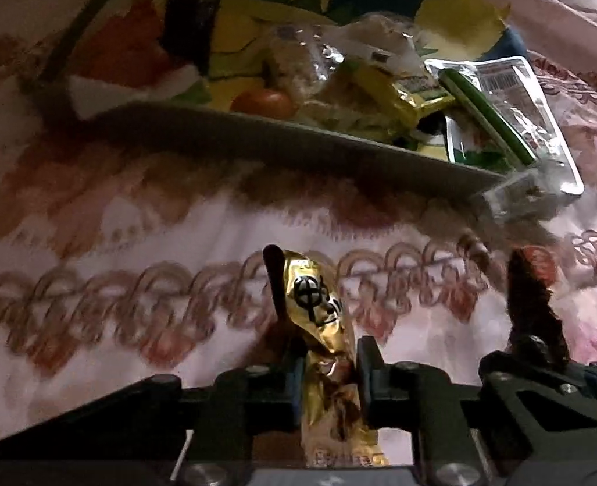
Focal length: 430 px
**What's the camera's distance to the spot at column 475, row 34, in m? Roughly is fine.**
0.36

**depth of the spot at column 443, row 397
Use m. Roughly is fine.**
0.08

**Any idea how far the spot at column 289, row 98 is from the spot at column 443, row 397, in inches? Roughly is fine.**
8

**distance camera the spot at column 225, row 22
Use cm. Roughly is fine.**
30

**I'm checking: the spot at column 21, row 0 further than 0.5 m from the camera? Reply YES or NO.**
NO

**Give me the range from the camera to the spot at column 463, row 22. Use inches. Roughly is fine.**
14

